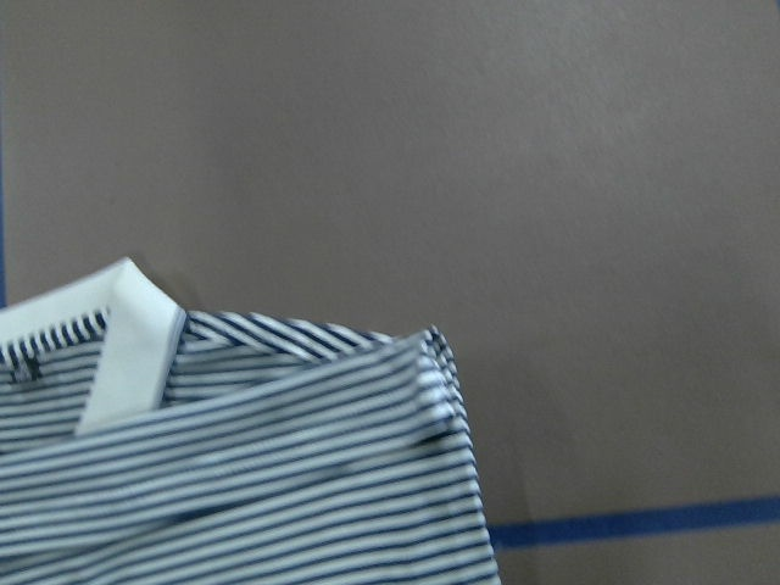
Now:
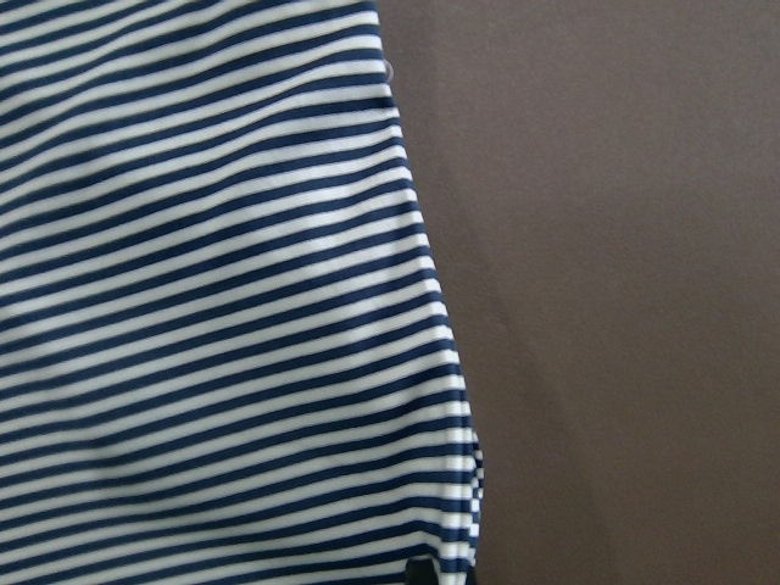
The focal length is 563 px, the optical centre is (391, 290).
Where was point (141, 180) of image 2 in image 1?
out of view
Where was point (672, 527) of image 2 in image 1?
out of view
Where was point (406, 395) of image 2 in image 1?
out of view
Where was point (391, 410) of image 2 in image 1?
out of view
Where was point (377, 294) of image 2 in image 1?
out of view
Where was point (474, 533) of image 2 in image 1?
out of view
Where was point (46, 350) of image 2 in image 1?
out of view
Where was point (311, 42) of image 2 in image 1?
out of view
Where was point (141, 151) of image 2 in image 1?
out of view
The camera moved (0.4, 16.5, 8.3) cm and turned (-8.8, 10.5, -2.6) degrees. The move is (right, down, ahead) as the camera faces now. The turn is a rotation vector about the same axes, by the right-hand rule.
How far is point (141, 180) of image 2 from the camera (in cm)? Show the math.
Match in image 1: out of view, so can't triangulate
Depth ≈ 15.4 cm
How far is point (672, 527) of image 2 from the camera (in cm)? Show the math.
Match in image 1: out of view, so can't triangulate
Depth ≈ 16.1 cm
